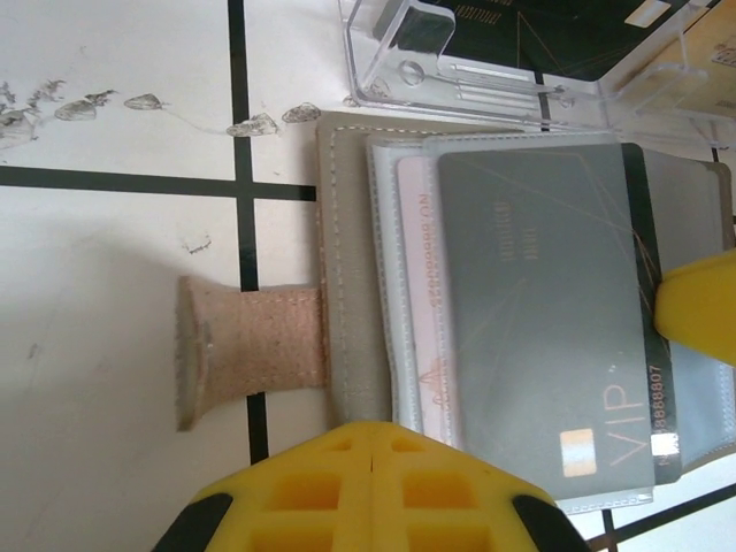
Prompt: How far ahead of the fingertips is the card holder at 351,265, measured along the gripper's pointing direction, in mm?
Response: Looks like 32mm.

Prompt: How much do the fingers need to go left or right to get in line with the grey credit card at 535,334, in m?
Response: Roughly 0.039m to the right for the grey credit card at 535,334.

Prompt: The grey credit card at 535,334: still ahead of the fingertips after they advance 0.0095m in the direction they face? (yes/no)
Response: Yes.

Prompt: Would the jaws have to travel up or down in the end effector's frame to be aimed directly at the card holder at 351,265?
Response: For pointing at the card holder at 351,265, the required vertical shift in the gripper's own frame is up.

